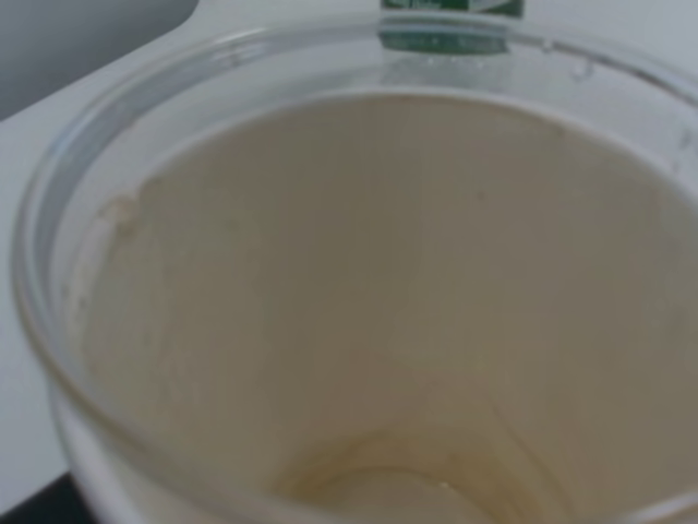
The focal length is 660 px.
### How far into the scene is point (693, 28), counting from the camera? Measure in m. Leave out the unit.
0.293

